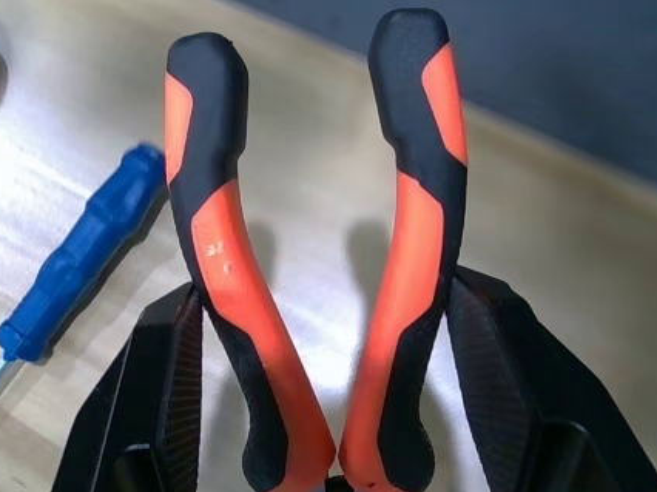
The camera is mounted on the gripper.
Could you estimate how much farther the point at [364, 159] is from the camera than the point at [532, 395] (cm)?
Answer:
about 14.0 centimetres
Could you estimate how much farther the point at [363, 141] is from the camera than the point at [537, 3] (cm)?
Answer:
about 6.0 centimetres
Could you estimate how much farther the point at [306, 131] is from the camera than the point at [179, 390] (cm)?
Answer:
about 13.6 centimetres
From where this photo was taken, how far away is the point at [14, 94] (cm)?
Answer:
about 23.8 centimetres
